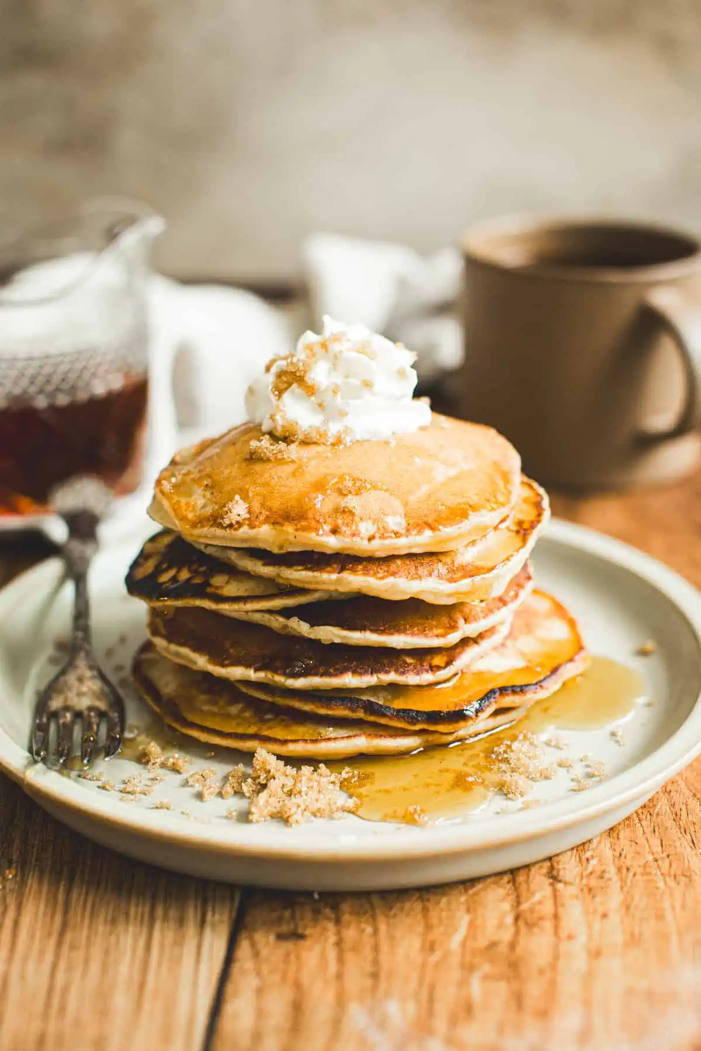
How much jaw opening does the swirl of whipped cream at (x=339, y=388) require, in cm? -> The width across the swirl of whipped cream at (x=339, y=388) works out to 4.8 cm.
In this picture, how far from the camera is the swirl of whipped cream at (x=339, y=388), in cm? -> The camera is separated from the swirl of whipped cream at (x=339, y=388) by 46.0 cm.
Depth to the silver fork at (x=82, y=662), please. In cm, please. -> Seen from the camera, the silver fork at (x=82, y=662) lies at a depth of 47.5 cm.
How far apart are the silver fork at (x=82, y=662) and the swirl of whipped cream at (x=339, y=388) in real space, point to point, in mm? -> The segment joining the silver fork at (x=82, y=662) and the swirl of whipped cream at (x=339, y=388) has a length of 109 mm.
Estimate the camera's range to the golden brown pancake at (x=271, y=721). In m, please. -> The z-distance from the camera to the golden brown pancake at (x=271, y=721) is 0.446 m.
